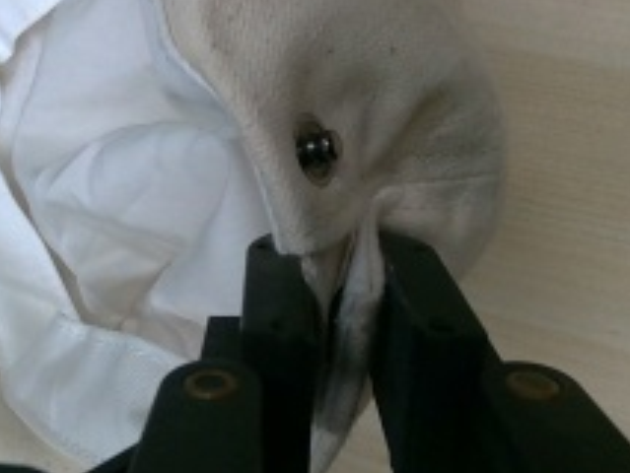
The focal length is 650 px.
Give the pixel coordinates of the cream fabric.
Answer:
(350,66)

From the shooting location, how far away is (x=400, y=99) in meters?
0.10

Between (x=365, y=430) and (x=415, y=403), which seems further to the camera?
(x=365, y=430)

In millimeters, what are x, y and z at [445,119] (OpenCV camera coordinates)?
(21, -19, 106)

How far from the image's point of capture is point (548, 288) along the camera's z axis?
7.91 inches

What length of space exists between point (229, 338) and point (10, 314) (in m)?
0.17

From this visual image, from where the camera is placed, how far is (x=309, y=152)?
0.09m

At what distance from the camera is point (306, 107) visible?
0.09 metres

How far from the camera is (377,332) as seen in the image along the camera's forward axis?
93 mm

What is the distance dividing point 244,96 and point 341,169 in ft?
0.06

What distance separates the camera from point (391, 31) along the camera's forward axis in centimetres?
9.3

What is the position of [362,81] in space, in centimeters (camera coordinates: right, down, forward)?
(0.7, -2.2, 9.3)

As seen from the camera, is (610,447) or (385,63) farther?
(385,63)

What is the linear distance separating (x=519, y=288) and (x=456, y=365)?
13.5 centimetres

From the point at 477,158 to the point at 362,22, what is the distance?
37 millimetres

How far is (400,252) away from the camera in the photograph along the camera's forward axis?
0.320ft

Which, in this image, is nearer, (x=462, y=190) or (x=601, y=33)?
(x=462, y=190)

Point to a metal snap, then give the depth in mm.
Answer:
[317,152], 91 mm

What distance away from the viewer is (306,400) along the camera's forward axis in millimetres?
78
